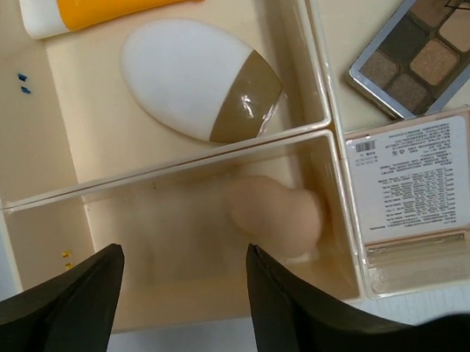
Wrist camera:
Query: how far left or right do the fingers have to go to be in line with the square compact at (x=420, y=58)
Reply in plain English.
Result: Maybe 124 mm right.
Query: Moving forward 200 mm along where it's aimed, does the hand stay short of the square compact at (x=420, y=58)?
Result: No.
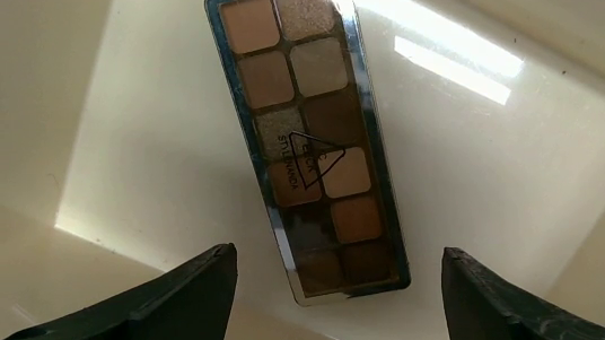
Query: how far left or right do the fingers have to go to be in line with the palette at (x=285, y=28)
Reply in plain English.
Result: Maybe 20 mm left.
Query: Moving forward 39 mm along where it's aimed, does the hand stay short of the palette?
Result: Yes.
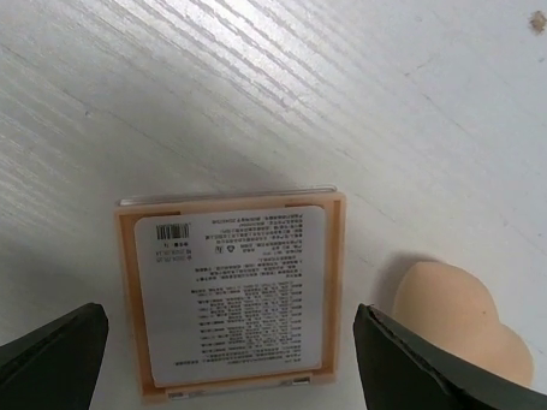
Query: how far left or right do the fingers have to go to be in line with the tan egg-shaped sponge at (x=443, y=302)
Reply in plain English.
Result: Maybe 67 mm right.
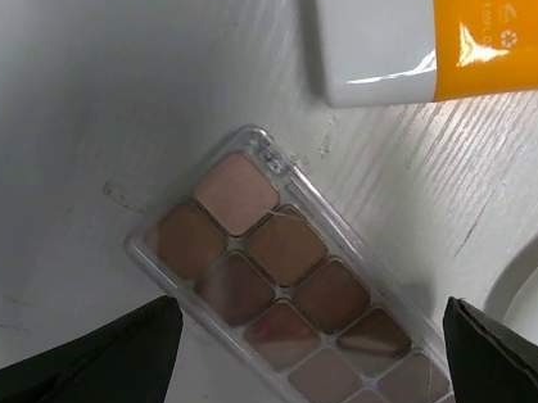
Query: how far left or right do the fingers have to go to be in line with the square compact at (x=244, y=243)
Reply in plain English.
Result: Maybe 20 mm left.
